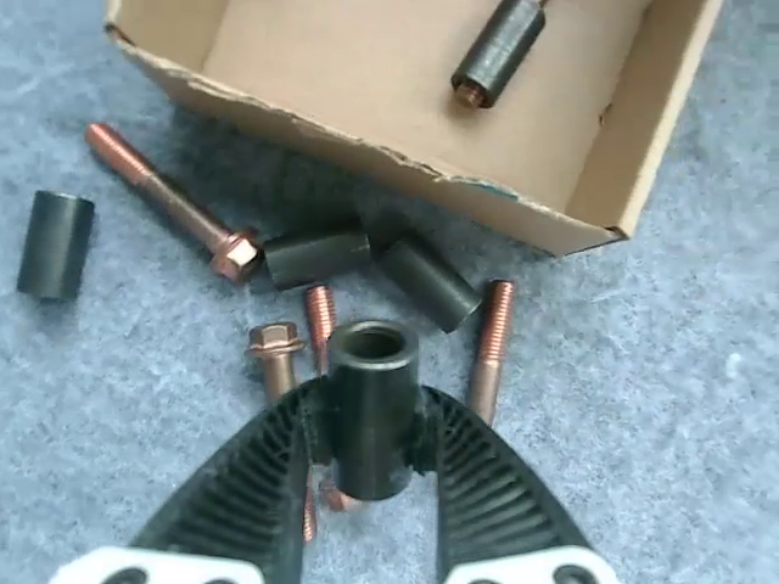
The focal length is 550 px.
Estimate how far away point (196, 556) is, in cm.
7.5
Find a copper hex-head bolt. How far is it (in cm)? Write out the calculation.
Location: (236, 252)
Edge pixels: (91, 147), (255, 267)
Span in the image = √((255 − 91)² + (267 − 147)²) = 203 px
Actual span ≈ 7.1 cm
Depth = focal length × actual span / span in the image = 550 × 7.1 / 203 = 19.2 cm
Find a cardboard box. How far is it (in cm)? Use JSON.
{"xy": [338, 79], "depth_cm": 19.6}
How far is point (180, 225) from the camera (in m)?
0.19
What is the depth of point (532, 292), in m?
0.20
